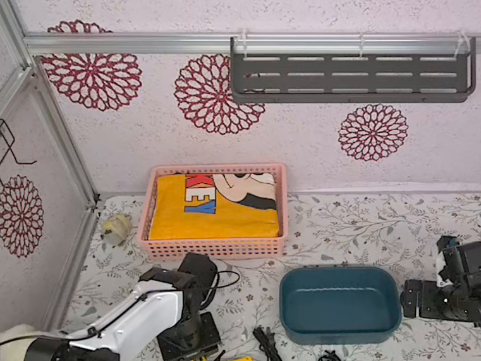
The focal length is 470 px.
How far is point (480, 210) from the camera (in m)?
1.212
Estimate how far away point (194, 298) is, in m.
0.690
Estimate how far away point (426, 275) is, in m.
1.082
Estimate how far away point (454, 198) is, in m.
1.241
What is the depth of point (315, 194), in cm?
125.1
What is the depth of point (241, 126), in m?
1.131
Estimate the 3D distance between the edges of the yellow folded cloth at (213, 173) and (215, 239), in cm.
19.5
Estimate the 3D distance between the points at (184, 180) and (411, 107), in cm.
57.7
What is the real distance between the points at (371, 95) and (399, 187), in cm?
38.0
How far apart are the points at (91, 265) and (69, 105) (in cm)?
37.1
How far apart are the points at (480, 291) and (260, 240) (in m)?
0.523
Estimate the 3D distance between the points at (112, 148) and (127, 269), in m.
0.309
